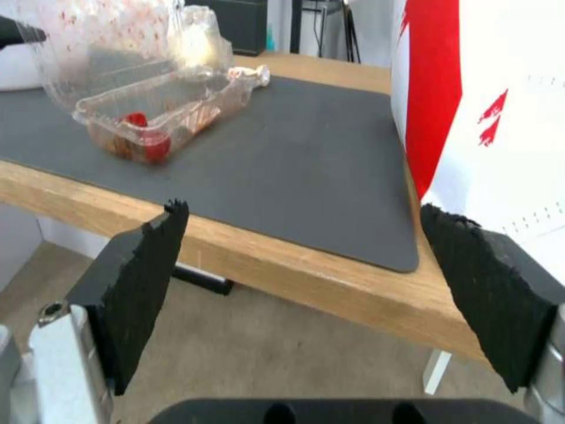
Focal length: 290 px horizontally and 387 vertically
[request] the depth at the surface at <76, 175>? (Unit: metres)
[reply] About 0.255m.
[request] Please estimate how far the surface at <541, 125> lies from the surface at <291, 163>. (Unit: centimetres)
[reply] Just about 19.9cm.
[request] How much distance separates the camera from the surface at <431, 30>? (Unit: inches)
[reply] I'd say 7.4in.
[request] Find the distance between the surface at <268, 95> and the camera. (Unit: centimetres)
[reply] It's roughly 45.2cm from the lens.
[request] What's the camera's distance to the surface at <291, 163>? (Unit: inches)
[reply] About 11.9in.
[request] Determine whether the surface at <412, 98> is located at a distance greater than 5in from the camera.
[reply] Yes
